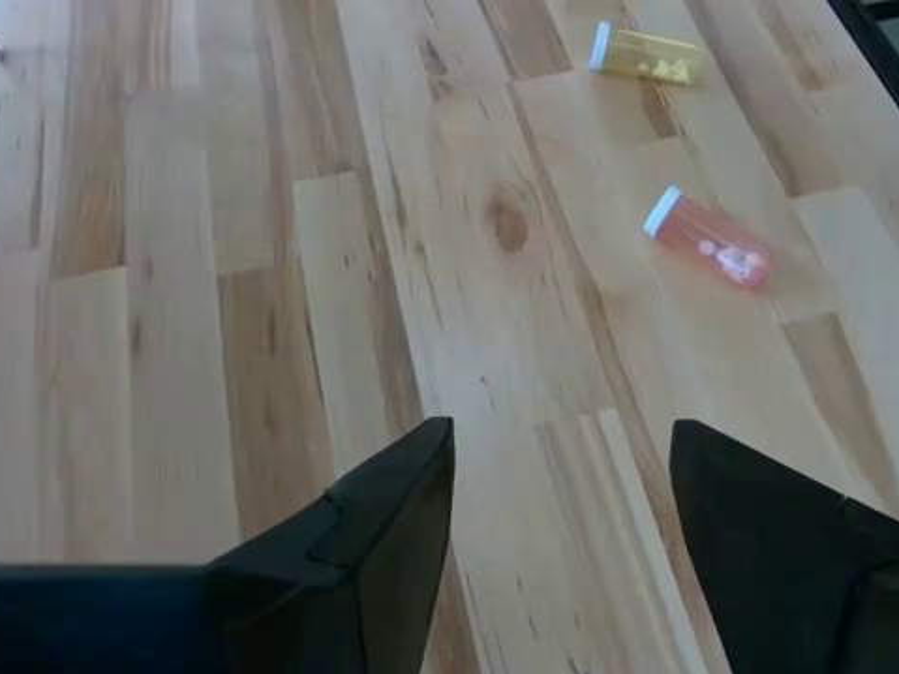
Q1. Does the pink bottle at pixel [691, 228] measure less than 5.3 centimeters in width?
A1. yes

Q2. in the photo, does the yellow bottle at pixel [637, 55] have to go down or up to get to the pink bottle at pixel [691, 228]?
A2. down

